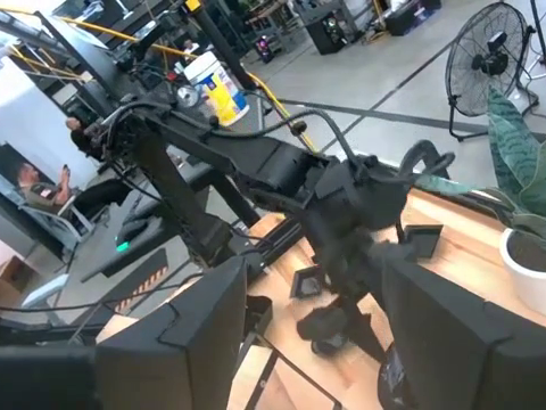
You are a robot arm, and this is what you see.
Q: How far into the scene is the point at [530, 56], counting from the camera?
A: 218.5 centimetres
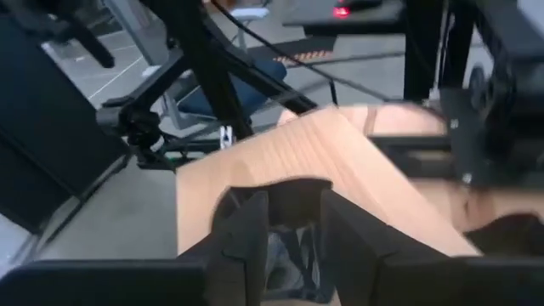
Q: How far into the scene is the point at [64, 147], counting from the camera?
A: 183.9 centimetres
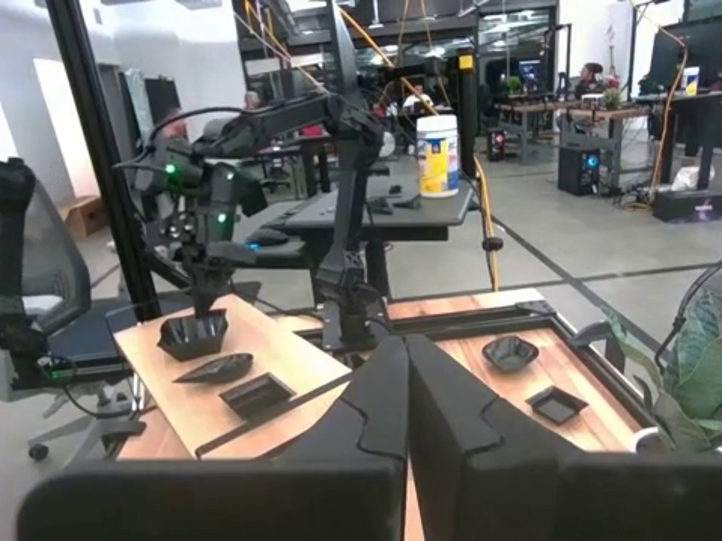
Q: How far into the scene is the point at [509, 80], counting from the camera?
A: 589.7 centimetres
